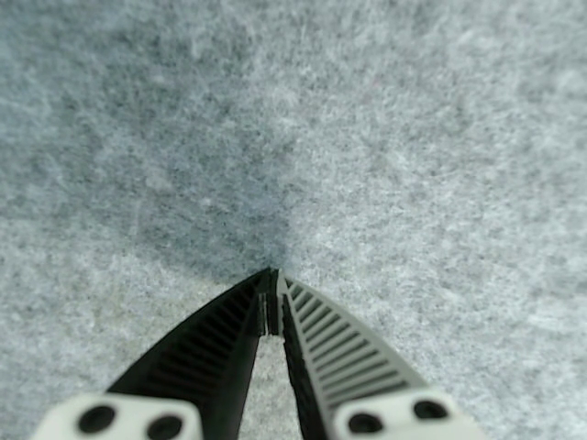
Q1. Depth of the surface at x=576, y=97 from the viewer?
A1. Somewhere near 9.7 centimetres.

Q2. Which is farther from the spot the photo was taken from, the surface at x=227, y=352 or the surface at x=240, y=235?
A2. The surface at x=240, y=235 is deeper.

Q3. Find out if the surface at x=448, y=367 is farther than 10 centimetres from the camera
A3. yes

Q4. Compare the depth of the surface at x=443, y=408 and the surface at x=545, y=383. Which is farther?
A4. Looks like the surface at x=545, y=383.

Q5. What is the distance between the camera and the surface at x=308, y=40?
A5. Estimated at 9.3 centimetres.

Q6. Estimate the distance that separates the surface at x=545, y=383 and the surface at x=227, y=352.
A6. I'd say 11.0 centimetres.

